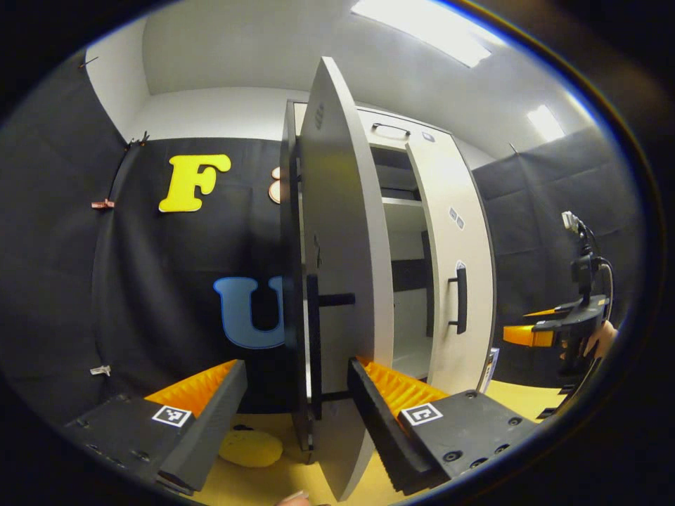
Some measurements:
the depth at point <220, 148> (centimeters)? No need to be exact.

85 cm

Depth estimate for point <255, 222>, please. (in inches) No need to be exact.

33 in

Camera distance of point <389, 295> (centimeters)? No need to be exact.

15 cm

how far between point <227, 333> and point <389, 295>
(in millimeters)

731 mm

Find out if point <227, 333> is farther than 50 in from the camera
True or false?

false

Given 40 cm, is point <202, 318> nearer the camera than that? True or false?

false

